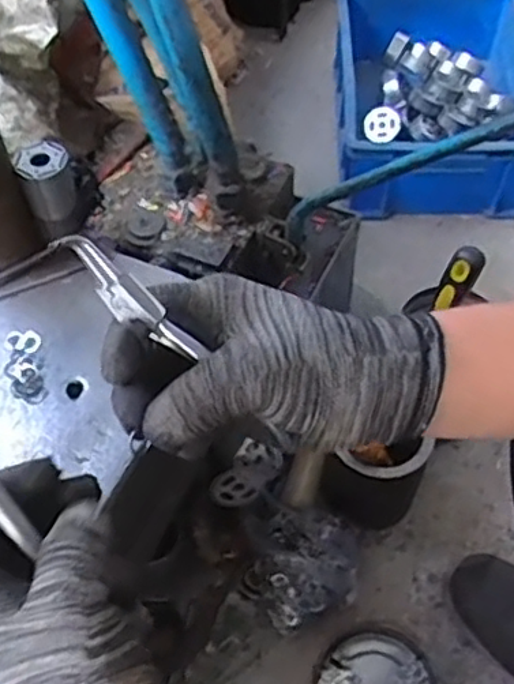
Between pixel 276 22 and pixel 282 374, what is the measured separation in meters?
1.329

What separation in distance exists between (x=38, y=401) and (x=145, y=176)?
0.327m

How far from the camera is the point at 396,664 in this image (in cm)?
82.1

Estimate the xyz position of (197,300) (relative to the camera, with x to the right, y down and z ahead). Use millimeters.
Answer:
(-29, -19, 369)

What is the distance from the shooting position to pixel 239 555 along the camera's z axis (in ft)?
2.808

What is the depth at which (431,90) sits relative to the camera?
117.3 cm

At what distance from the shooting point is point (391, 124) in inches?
45.91

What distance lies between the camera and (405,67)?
47.16 inches

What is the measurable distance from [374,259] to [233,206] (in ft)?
1.529

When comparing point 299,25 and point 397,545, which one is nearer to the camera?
point 397,545

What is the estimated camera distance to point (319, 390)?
1.129ft

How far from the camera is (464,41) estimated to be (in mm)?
1372

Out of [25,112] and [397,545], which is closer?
[25,112]

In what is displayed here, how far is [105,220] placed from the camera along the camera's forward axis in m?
0.747

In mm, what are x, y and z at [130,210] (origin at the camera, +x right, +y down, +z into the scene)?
(-121, -123, 742)

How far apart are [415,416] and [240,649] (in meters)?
0.558

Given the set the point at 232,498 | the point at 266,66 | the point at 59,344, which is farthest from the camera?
the point at 266,66

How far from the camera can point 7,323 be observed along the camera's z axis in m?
0.557

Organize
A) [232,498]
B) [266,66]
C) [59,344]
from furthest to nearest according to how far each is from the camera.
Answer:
[266,66] → [232,498] → [59,344]

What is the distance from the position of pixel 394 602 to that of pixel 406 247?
1.739 feet

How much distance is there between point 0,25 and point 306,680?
0.718 metres

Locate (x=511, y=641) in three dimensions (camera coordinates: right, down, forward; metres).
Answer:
(0.258, 0.305, 0.773)
